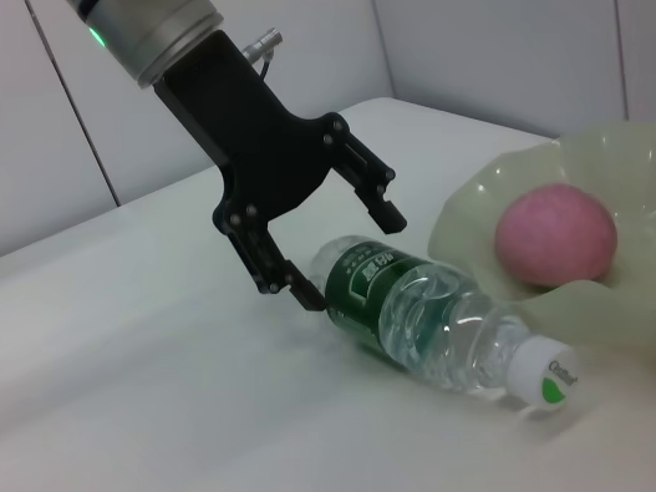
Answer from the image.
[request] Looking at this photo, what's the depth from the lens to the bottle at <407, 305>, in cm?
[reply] 39.8 cm
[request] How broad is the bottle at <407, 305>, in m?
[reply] 0.059 m
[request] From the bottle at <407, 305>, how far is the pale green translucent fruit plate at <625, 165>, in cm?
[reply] 19.9 cm
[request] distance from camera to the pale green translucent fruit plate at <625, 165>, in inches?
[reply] 19.3 in
